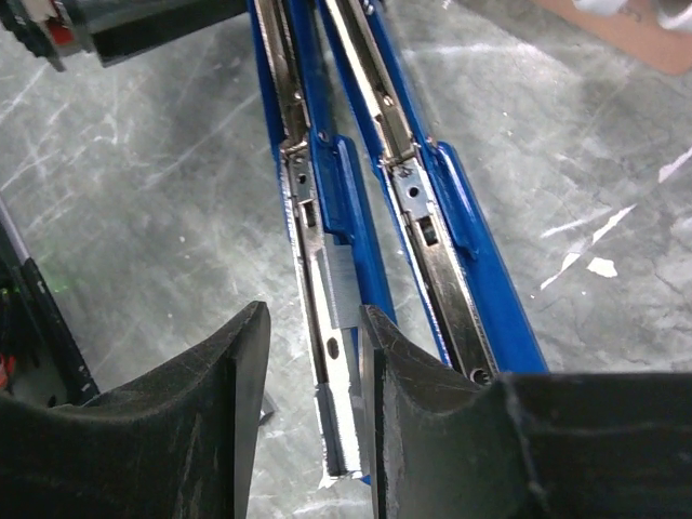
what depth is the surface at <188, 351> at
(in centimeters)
10.3
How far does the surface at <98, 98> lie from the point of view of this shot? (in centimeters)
31.0
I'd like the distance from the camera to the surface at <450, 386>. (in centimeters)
8.0
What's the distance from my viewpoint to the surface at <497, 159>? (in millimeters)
186
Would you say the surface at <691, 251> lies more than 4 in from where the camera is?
Yes.
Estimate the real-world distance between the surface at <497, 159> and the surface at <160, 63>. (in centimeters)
21.4
